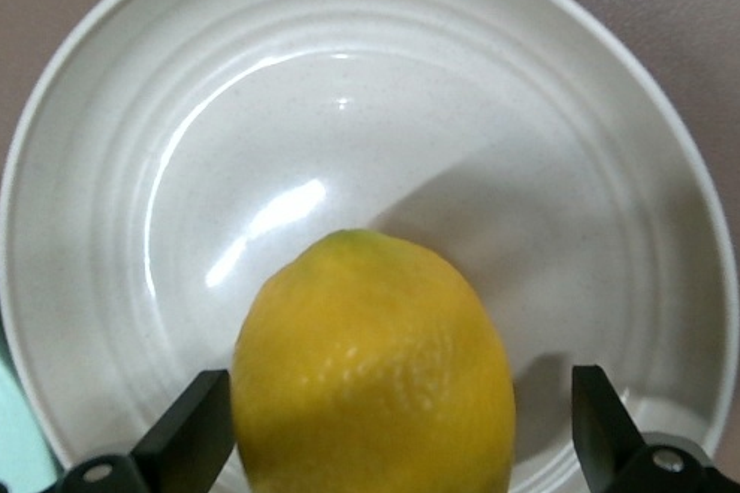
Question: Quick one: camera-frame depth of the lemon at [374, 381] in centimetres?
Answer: 10.8 centimetres

